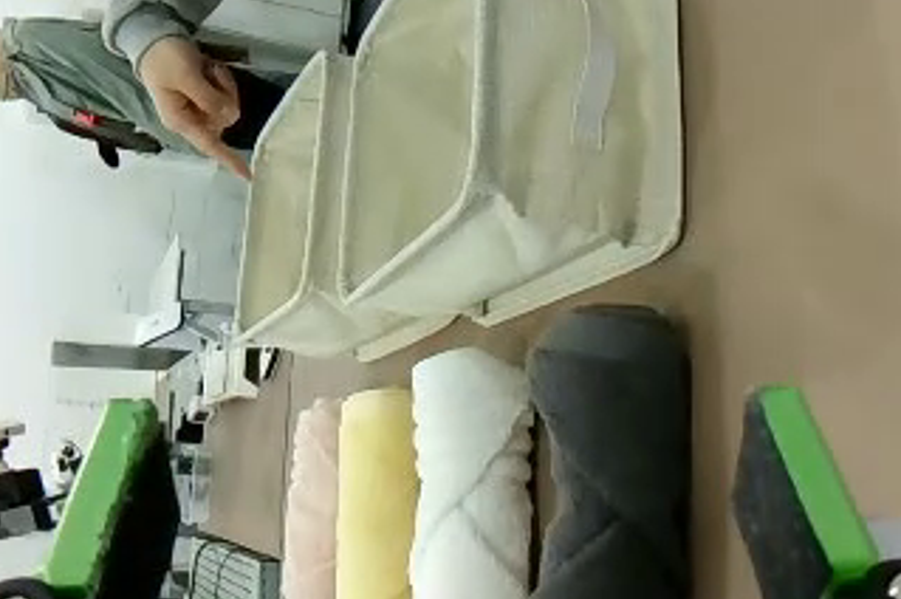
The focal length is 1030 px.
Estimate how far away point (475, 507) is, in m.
0.618
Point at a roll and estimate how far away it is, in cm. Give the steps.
Pixel: (475, 416)
Edge pixels: (417, 513), (533, 515)
Apparent span = √((533 - 417)² + (515 - 513)²) = 116 px
Physical span ≈ 7.5 cm
Depth = focal length · physical span / apparent span = 1030 · 7.5 / 116 = 66.6 cm
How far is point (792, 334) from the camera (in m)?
0.465
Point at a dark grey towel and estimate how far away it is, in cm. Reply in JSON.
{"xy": [614, 371], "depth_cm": 50.7}
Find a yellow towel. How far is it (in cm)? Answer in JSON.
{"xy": [379, 487], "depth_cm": 79.5}
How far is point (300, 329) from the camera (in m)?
0.899
